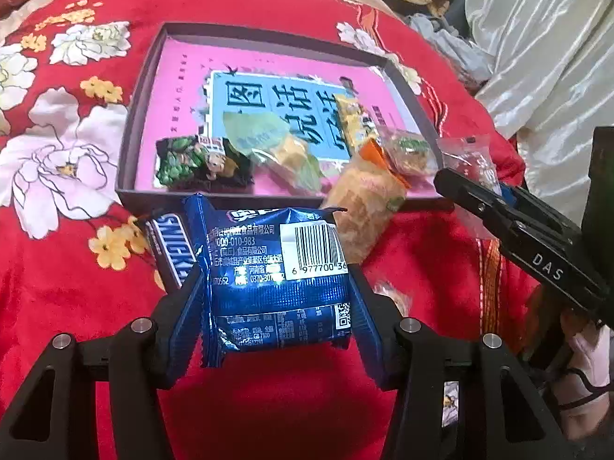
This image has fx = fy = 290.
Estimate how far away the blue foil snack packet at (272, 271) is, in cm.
10.7
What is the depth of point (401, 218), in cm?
23.3
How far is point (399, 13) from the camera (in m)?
1.339
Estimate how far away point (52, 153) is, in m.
0.192
